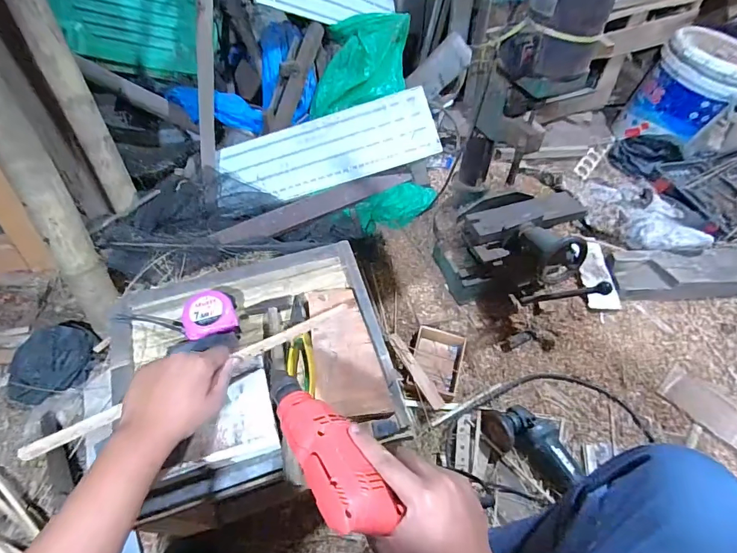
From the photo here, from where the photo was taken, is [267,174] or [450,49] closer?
[267,174]

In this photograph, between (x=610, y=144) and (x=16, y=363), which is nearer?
(x=16, y=363)

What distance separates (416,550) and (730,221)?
1438 millimetres

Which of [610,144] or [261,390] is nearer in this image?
[261,390]

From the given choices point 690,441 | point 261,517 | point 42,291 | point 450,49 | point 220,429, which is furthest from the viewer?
point 450,49

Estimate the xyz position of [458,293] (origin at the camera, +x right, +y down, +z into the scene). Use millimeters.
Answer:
(224, 41, 1048)

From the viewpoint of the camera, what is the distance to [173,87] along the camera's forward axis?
1280mm

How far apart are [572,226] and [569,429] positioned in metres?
0.601

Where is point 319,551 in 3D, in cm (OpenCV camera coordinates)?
(-9.5, 52.7, 79.0)

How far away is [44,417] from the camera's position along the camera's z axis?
912mm

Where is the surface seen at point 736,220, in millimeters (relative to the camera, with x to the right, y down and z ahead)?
(1105, -170, 1287)

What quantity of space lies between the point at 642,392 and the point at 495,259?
18.13 inches

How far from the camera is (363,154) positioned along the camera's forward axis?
1.216m

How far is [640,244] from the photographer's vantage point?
1198 millimetres

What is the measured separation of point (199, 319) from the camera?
621mm

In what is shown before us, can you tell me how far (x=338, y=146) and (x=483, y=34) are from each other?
55.4cm

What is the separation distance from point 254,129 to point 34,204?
2.082 feet

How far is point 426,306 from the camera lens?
1079mm

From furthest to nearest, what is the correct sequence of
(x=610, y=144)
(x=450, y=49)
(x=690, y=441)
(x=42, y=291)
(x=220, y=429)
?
(x=610, y=144)
(x=450, y=49)
(x=42, y=291)
(x=690, y=441)
(x=220, y=429)

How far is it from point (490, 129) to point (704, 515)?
73.1 cm

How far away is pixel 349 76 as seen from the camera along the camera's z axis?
124.4 centimetres

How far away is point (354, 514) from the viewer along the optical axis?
1.165 feet

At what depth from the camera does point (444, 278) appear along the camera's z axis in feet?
3.642
